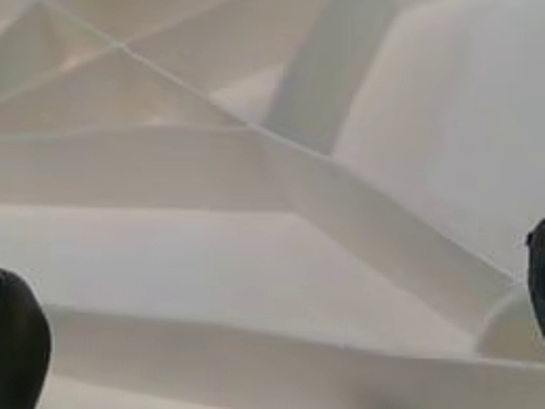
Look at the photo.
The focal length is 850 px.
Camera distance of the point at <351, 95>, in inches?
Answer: 10.6
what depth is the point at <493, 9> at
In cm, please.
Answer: 27.9
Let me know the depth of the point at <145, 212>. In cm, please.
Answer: 26.2
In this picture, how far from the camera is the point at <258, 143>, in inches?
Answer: 9.2
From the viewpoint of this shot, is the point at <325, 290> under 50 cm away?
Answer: yes
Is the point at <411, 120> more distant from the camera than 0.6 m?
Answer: no
